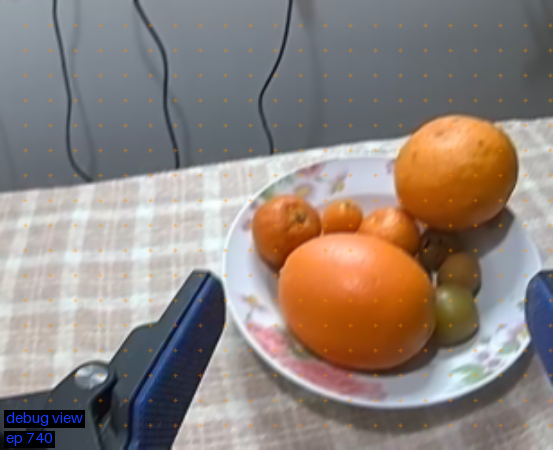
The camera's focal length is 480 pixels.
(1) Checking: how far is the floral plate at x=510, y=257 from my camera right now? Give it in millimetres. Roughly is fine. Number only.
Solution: 261
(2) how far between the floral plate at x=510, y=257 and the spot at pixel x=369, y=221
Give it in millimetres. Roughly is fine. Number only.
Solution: 88
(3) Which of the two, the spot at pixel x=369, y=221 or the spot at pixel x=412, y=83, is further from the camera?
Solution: spot at pixel x=412, y=83
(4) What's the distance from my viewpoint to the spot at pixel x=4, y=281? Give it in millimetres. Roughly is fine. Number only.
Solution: 291
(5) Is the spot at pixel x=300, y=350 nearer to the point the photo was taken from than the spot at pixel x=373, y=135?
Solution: Yep.
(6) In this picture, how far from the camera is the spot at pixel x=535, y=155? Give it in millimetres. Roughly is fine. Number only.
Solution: 367
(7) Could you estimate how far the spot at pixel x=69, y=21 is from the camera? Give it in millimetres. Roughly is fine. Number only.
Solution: 438
